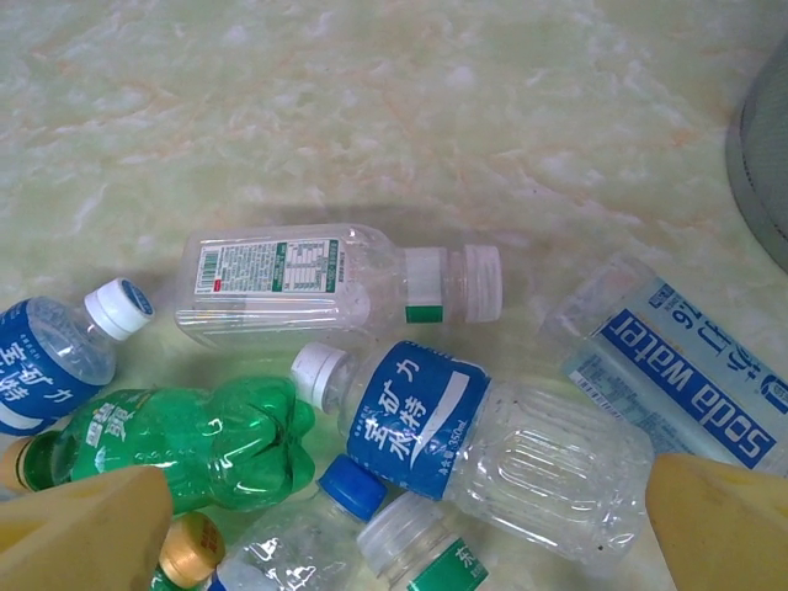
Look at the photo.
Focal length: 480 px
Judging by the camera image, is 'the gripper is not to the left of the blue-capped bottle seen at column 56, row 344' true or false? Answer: True
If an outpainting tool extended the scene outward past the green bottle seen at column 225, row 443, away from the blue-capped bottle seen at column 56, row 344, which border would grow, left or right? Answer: Right
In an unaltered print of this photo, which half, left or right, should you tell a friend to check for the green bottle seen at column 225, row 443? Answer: Left
